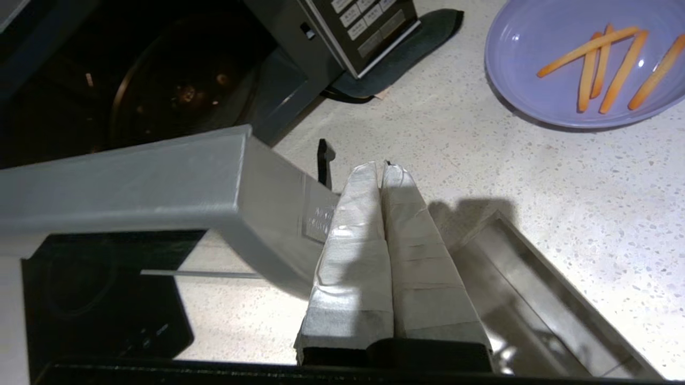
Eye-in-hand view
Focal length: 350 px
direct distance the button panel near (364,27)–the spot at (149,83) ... 14.6 in.
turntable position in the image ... (176,91)
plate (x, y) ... (535,32)
